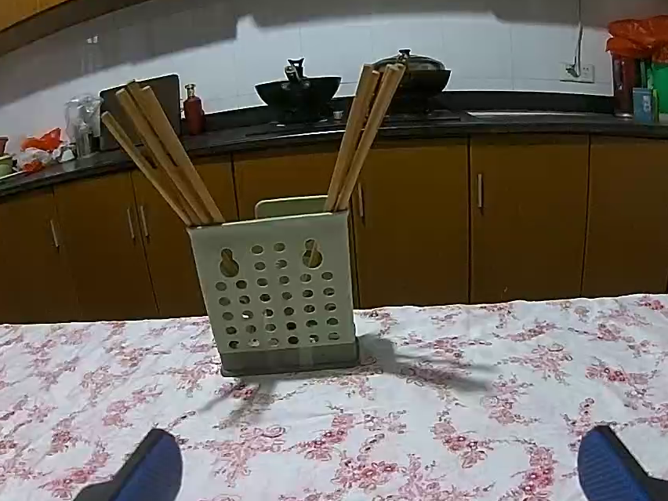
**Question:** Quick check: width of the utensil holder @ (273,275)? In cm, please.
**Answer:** Around 13.0 centimeters.

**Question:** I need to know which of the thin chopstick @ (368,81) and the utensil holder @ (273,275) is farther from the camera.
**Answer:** The utensil holder.

